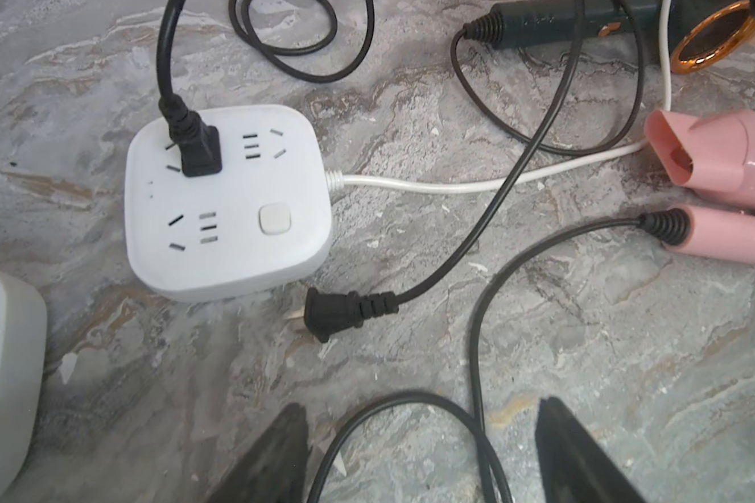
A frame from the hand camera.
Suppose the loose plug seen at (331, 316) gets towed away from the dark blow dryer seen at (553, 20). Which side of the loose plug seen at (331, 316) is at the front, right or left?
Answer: left
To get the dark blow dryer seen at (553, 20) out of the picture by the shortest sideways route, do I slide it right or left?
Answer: right
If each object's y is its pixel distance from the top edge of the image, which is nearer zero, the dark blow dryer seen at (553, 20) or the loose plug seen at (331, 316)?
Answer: the dark blow dryer
